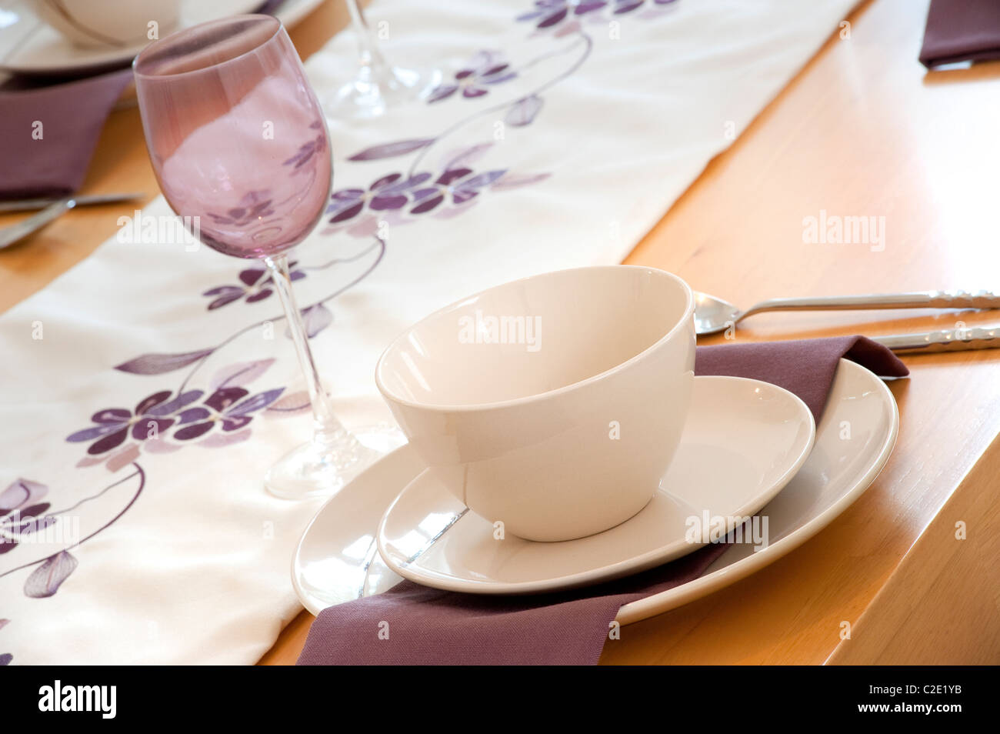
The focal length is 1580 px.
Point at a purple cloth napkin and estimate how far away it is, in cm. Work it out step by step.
Pixel: (563, 611)
Edges: (298, 661), (888, 351)
Apparent size = sqrt((888 - 298)**2 + (661 - 351)**2) = 666 px
Actual size ~ 25.8 cm
Distance from the camera = focal length * actual size / apparent size = 1580 * 25.8 / 666 = 61.2 cm
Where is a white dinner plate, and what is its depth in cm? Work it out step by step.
Pixel: (792, 515)
Edges: (292, 560), (882, 465)
Apparent size = sqrt((882 - 292)**2 + (560 - 465)**2) = 598 px
Actual size ~ 24.8 cm
Distance from the camera = focal length * actual size / apparent size = 1580 * 24.8 / 598 = 65.5 cm
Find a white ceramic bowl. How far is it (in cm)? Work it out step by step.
Pixel: (549, 394)
Edges: (408, 436), (693, 355)
Apparent size = sqrt((693 - 408)**2 + (436 - 355)**2) = 296 px
Actual size ~ 11.8 cm
Distance from the camera = focal length * actual size / apparent size = 1580 * 11.8 / 296 = 63.0 cm
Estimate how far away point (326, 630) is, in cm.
61.5
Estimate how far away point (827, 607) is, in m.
0.596
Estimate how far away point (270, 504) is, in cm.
79.7
